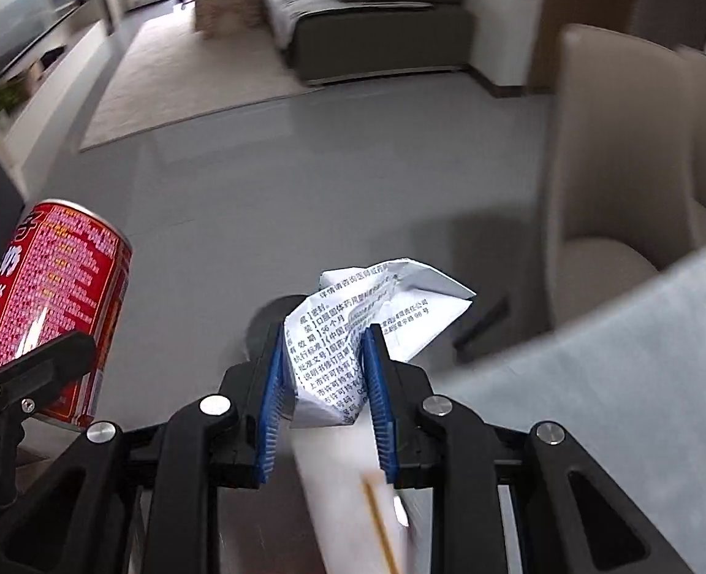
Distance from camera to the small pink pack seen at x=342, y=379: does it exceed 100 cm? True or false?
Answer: No small pink pack in this image.
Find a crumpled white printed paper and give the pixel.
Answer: x=349, y=330
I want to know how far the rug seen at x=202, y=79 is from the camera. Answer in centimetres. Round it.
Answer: ~193 cm.
